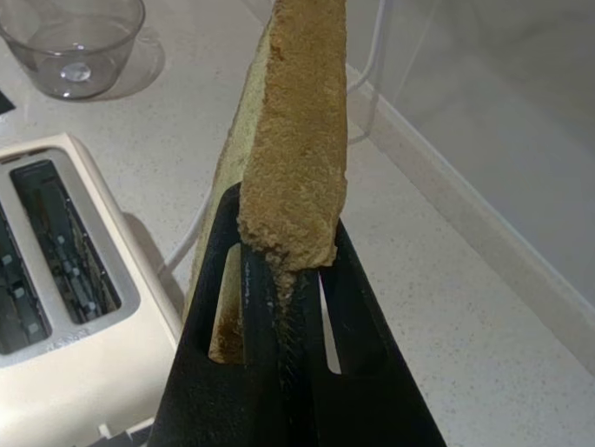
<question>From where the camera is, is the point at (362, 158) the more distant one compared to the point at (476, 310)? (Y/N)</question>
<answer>Y</answer>
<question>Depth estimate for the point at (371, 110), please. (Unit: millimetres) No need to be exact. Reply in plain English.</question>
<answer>About 706 millimetres.</answer>
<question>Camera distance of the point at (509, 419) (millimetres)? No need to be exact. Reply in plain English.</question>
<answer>Close to 517 millimetres.</answer>
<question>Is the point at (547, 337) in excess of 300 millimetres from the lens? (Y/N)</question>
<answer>Y</answer>
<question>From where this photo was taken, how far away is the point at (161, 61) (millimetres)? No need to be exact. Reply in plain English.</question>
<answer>About 705 millimetres from the camera.</answer>
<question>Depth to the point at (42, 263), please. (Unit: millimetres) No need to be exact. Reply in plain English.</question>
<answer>320 millimetres from the camera.</answer>
